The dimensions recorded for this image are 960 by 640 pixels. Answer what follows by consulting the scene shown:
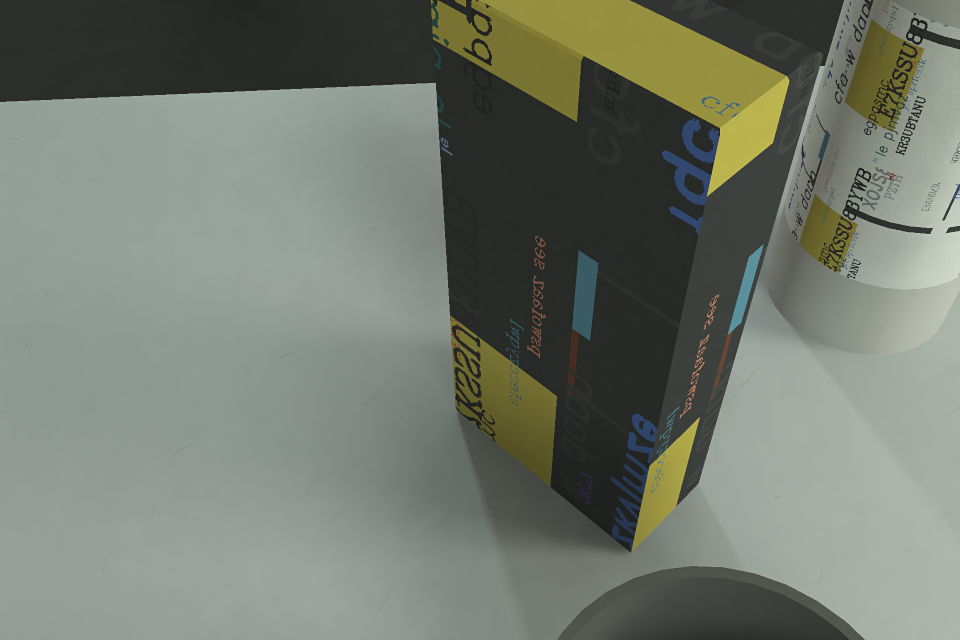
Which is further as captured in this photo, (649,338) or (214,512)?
(214,512)

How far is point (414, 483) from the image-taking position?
36.7cm

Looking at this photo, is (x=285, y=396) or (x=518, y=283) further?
(x=285, y=396)

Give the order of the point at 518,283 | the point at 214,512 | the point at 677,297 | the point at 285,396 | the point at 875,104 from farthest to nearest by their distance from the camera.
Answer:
the point at 285,396 > the point at 214,512 > the point at 875,104 > the point at 518,283 > the point at 677,297

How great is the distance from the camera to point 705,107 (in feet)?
0.688

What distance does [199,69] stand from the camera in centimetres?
213.8

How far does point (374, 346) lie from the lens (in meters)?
0.410

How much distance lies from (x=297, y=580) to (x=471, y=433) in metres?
0.085

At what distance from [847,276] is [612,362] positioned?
14.0 centimetres

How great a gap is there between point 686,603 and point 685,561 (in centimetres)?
8.5

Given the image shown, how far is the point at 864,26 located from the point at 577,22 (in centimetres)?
13.4

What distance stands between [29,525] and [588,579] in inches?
7.99

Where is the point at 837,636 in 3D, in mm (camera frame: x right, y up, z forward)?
(88, -78, 242)

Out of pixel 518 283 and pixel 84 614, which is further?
pixel 84 614

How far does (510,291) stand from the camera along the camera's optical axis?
0.304 meters

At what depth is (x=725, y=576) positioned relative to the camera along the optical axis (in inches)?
9.82

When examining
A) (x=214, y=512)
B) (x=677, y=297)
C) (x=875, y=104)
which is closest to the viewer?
(x=677, y=297)

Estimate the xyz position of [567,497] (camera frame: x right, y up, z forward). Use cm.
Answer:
(3.2, -6.5, 35.8)

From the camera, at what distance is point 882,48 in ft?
1.026

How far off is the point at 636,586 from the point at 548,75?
12.8cm

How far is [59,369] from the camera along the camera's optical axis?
40.5cm

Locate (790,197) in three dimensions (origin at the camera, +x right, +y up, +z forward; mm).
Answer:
(124, 49, 392)

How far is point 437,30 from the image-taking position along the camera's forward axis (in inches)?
10.08
